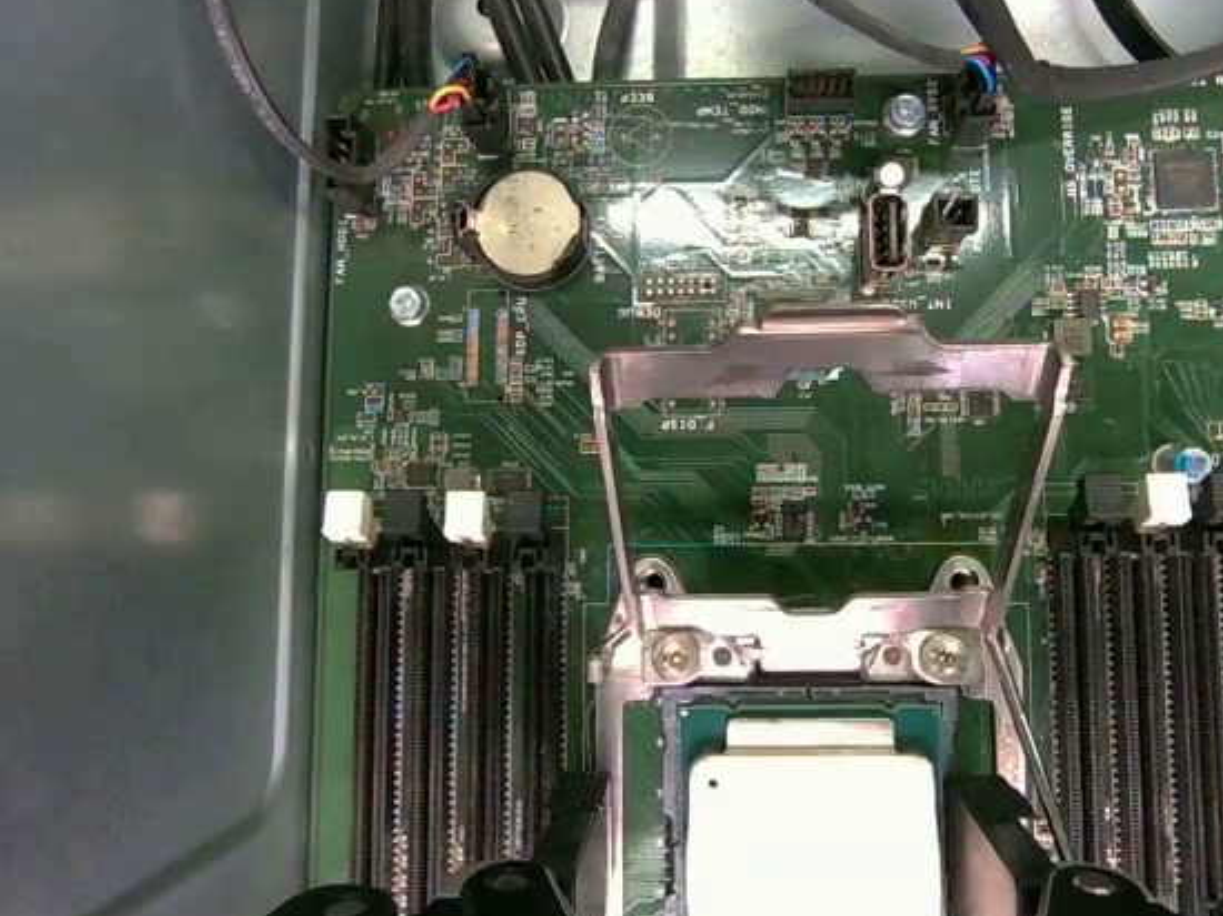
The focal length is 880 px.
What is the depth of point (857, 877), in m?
0.145
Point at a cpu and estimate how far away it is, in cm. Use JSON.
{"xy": [806, 848], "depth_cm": 14.7}
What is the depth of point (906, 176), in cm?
16.0
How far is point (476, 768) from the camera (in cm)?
15.7
